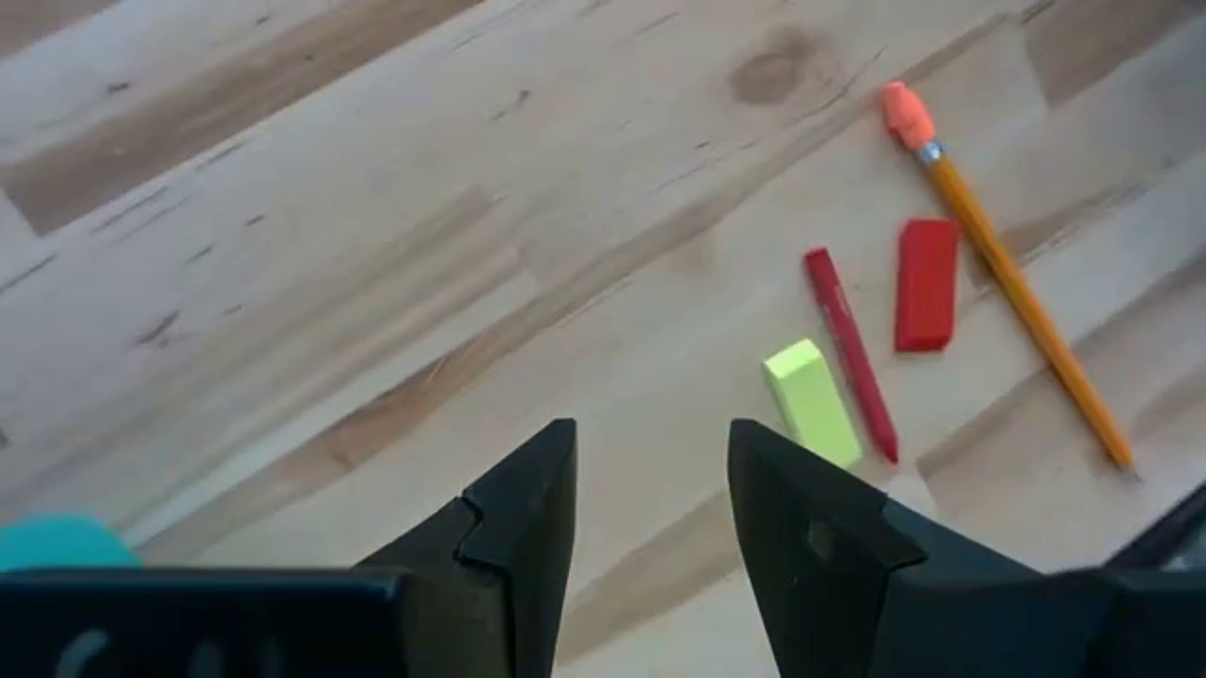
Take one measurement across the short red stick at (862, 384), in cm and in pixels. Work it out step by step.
Physical size: about 8.9 cm
Endpoints: (813, 249), (892, 463)
Size in the image = sqrt((892 - 813)^2 + (463 - 249)^2) = 228 px
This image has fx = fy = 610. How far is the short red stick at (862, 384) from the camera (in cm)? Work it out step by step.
Depth = focal length * physical size / size in the image = 610 * 8.9 / 228 = 23.8 cm
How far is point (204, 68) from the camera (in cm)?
17.7
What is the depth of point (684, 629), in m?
0.226
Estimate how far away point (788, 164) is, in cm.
21.8
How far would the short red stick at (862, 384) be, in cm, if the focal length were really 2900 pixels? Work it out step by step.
Depth = focal length * physical size / size in the image = 2900 * 8.9 / 228 = 113.2 cm
